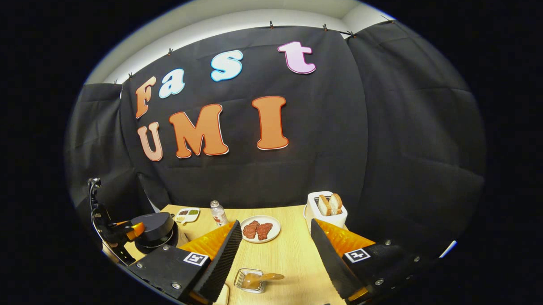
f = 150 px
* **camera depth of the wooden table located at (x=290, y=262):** 14.0 inches
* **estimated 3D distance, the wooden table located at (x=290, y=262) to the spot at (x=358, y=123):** 32.9 inches
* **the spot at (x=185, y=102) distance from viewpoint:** 26.8 inches
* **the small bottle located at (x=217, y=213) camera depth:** 21.4 inches
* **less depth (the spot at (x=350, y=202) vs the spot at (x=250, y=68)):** the spot at (x=250, y=68)
